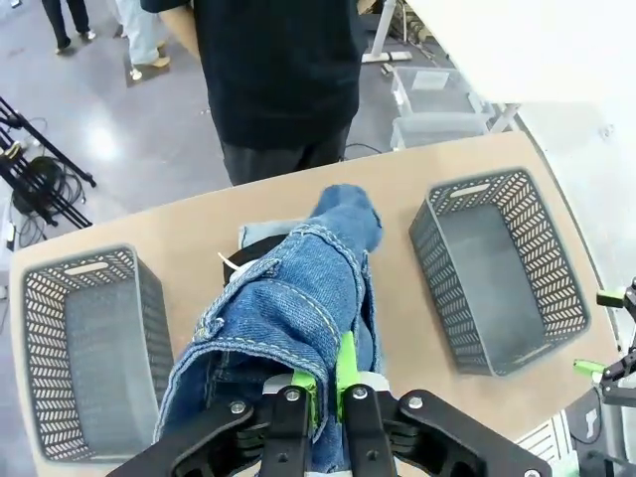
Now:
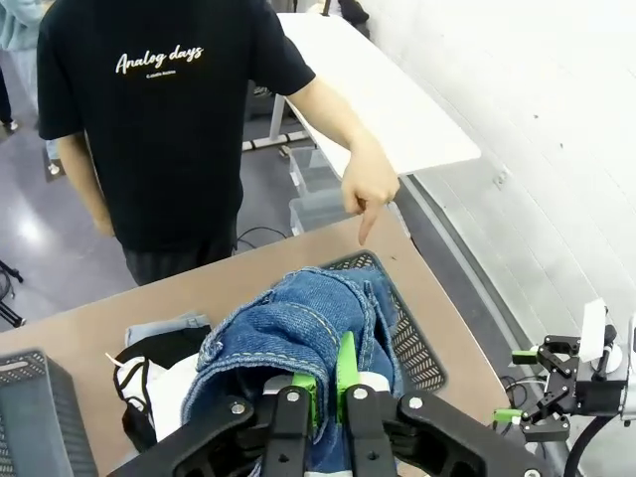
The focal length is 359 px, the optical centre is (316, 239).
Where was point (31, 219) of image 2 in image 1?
[107, 125]
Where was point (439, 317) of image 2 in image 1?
[572, 257]
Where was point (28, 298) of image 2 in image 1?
[100, 203]
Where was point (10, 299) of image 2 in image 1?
[80, 204]
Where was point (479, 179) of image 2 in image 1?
[586, 127]
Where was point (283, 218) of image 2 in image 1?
[383, 137]
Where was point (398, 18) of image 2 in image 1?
out of view
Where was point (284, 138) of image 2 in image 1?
[386, 56]
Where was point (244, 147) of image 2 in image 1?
hidden
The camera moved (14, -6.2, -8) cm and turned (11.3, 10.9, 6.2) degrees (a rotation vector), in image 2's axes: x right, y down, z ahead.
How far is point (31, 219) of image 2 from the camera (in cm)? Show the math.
Same point in image 1: (107, 125)
Lens distortion: too large to triangulate
Estimated depth ≈ 164.2 cm
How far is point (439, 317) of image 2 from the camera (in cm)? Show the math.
Same point in image 1: (572, 257)
Lens distortion: too large to triangulate
Estimated depth ≈ 78.3 cm
